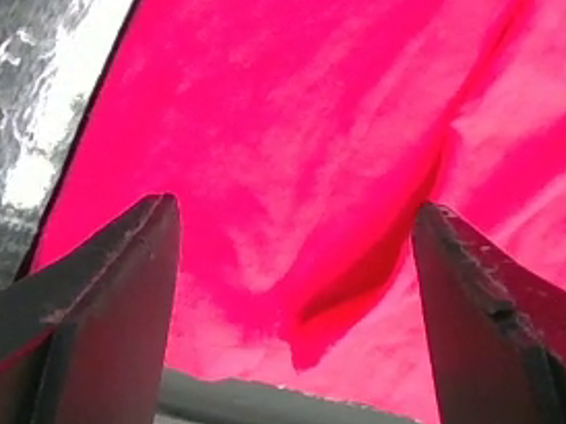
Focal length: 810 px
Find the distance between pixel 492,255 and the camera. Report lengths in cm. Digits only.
11.5
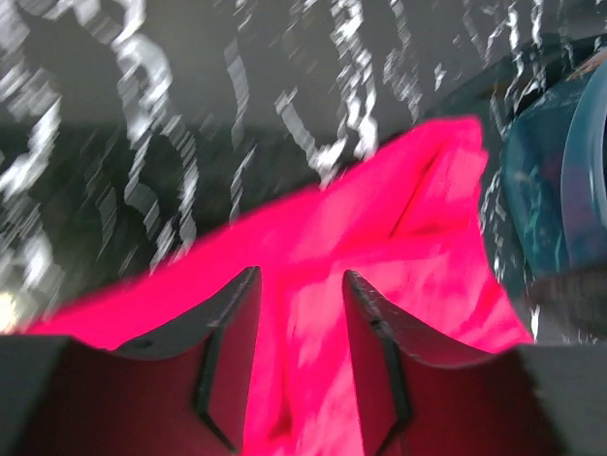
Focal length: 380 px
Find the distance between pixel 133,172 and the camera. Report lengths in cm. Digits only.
18.6
